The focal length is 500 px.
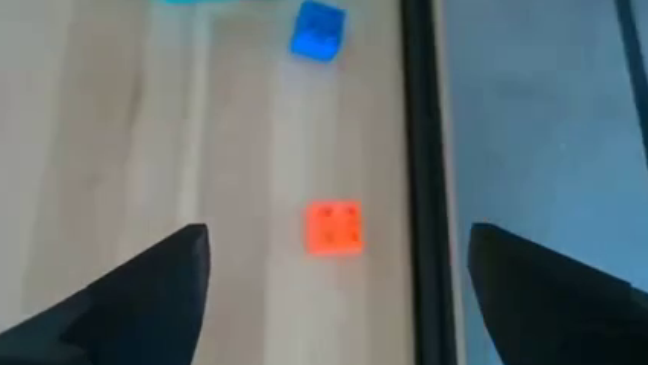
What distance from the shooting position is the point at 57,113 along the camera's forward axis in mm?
299

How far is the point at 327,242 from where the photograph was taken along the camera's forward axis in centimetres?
31.5

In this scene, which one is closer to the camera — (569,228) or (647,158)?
(569,228)

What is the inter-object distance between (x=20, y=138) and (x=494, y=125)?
4.099ft

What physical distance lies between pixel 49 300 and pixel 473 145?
3.902 ft

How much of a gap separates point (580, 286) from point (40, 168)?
299mm

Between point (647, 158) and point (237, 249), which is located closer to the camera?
point (237, 249)

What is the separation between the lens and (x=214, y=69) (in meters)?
0.340

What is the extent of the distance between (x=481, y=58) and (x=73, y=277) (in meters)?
1.319

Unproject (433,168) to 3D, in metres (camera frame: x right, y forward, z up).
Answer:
(0.077, 0.357, 0.010)

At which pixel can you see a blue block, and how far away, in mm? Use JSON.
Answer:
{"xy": [319, 29], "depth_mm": 349}

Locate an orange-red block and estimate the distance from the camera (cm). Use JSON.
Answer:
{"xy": [333, 229], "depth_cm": 31.8}

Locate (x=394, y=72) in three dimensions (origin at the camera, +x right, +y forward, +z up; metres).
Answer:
(0.053, 0.383, 0.085)

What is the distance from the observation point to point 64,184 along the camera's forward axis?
0.291 metres

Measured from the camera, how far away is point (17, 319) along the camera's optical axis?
266 millimetres

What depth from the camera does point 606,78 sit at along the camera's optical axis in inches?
59.42

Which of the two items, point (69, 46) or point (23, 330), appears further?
point (69, 46)

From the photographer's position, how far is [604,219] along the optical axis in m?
1.381

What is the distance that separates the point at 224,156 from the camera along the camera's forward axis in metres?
0.326
